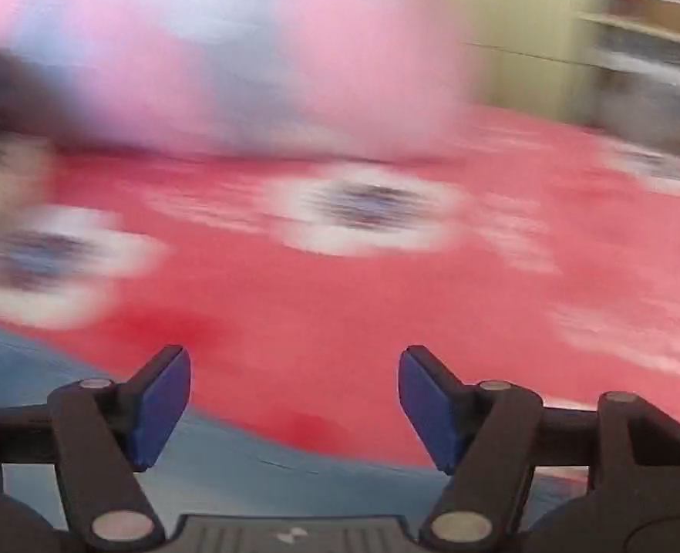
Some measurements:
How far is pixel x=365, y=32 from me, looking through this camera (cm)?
72.3 centimetres.

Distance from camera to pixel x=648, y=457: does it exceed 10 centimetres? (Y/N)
N.

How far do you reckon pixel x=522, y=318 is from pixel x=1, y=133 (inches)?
25.6 inches.

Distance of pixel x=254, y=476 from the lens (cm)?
36.3 centimetres.

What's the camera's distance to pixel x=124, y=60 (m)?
0.709 metres.

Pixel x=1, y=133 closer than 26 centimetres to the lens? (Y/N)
N.

